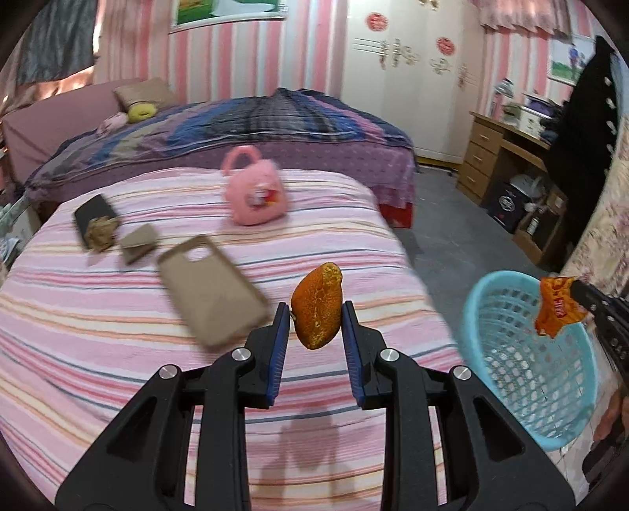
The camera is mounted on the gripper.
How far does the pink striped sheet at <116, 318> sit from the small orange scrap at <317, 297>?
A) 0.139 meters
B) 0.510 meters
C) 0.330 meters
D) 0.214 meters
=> D)
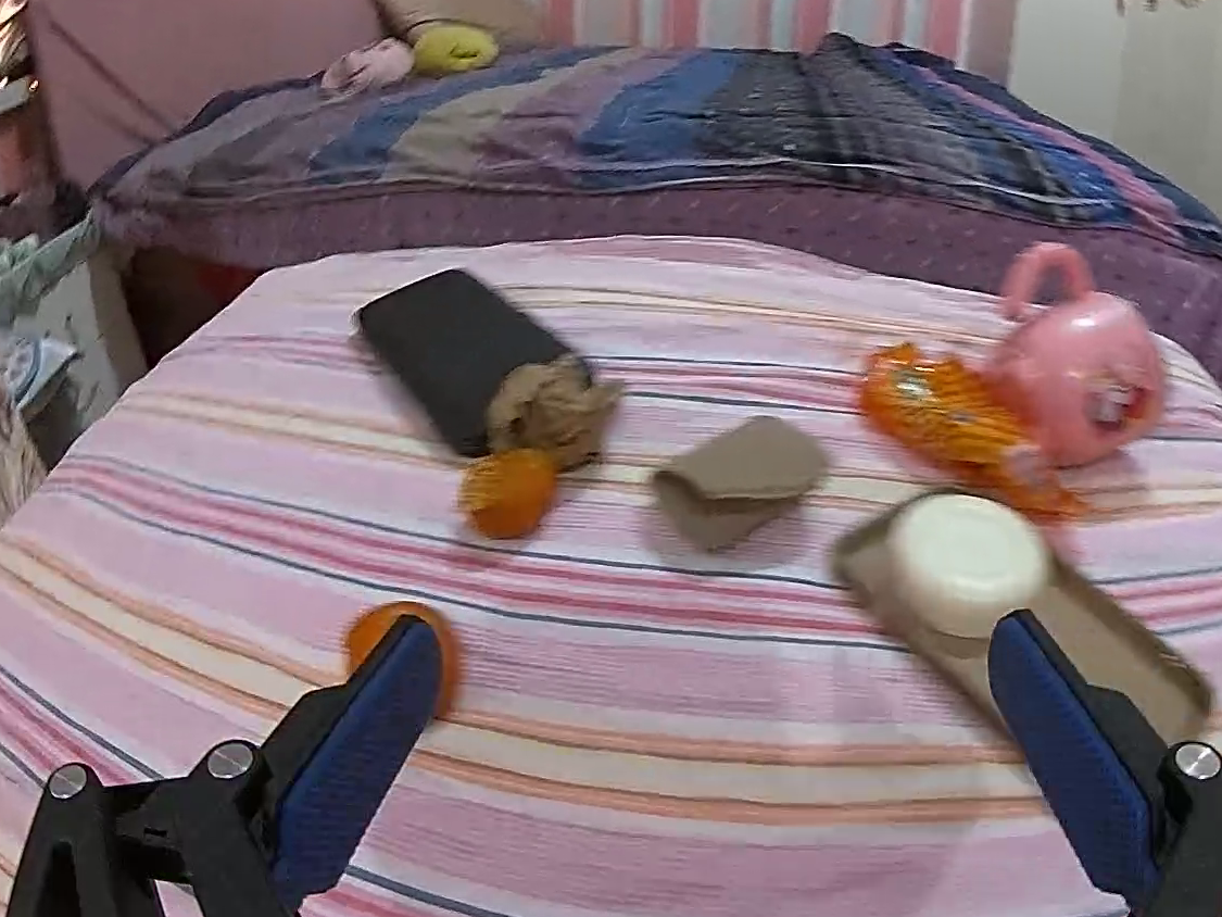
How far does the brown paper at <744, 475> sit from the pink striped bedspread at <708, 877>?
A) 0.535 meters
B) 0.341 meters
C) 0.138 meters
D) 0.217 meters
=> C)
